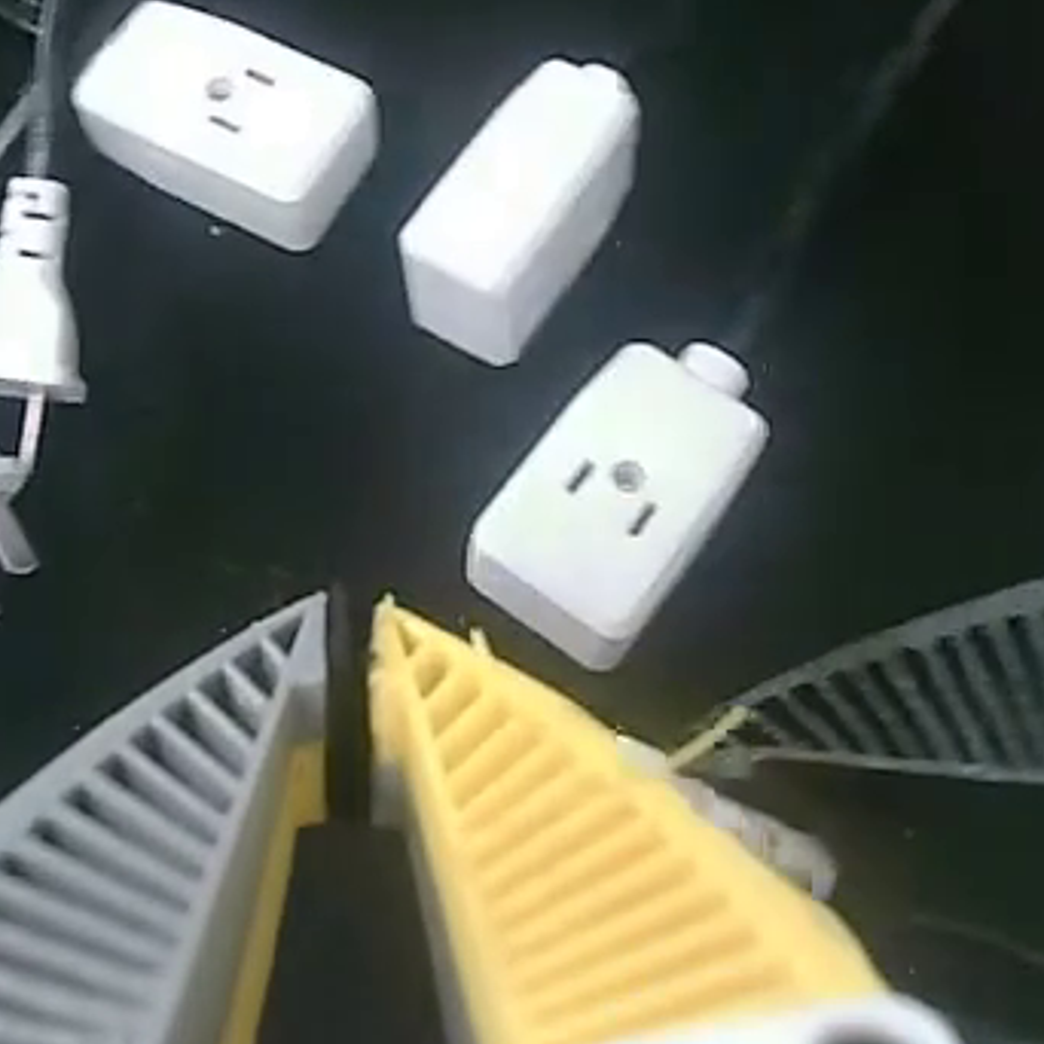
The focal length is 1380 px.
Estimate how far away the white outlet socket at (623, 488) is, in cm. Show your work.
Real span ≈ 3.0 cm
Endpoints: (547, 432), (700, 544)
Span in pixels = √((700 − 547)² + (544 − 432)²) = 190 px
Depth = focal length × real span ÷ span in pixels = 1380 × 3.0 ÷ 190 = 21.8 cm
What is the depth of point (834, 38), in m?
0.278
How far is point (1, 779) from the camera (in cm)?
21.5
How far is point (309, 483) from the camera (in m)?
0.236
